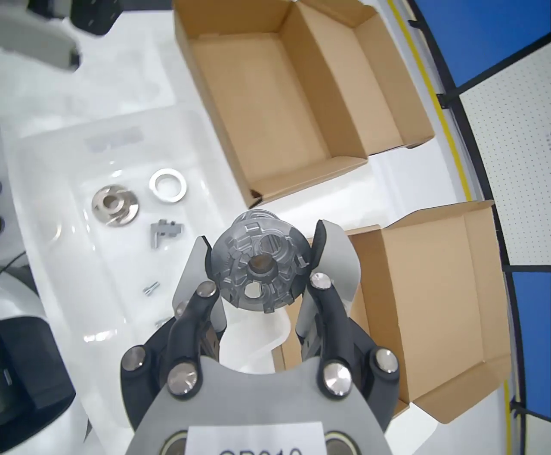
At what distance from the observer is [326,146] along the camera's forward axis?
403 mm

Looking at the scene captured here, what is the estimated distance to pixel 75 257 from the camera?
0.832 ft

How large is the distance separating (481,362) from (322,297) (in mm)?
519

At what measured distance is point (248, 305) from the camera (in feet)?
0.379

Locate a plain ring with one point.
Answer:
(168, 185)

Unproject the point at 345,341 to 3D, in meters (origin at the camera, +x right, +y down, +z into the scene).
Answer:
(0.024, 0.039, 0.068)

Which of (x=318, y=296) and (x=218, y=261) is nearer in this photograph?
(x=318, y=296)

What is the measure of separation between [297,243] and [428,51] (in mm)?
1918

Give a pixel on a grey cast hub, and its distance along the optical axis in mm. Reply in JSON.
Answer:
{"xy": [258, 269], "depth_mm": 112}

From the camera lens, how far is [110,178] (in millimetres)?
275

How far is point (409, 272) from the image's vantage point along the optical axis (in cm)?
33.8

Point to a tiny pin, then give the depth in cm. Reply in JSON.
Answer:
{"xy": [150, 288], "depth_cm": 27.8}

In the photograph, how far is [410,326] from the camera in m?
0.331

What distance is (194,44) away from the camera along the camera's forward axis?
338 mm

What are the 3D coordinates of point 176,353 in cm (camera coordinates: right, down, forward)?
(-3.0, 4.1, 6.4)

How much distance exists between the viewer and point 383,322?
1.153 ft

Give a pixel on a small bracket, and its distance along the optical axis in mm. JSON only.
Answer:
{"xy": [165, 233], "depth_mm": 292}

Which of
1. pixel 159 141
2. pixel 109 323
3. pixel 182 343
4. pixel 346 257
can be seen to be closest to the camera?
pixel 182 343

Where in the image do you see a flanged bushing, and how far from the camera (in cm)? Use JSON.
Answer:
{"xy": [115, 204], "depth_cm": 26.7}

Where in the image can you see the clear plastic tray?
(52, 142)

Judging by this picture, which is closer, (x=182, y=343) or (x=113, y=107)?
(x=182, y=343)

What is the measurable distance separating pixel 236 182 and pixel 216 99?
0.149 m

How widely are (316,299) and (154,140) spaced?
0.329 meters
